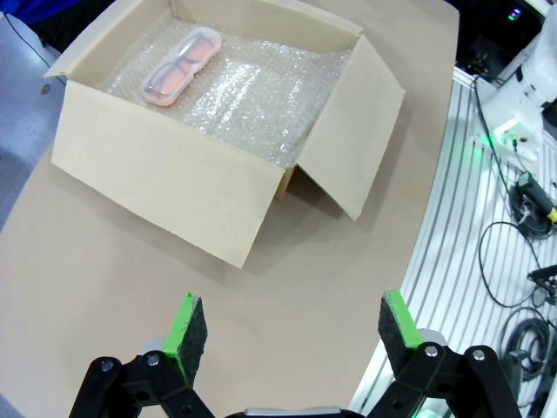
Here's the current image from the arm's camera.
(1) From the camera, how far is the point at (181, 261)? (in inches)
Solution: 15.5 in
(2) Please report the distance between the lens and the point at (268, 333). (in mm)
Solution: 377 mm
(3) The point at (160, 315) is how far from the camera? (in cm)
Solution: 37.1 cm
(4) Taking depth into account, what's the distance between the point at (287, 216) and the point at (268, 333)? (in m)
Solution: 0.156 m
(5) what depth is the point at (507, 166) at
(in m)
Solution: 0.665 m
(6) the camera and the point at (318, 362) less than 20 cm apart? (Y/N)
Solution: N
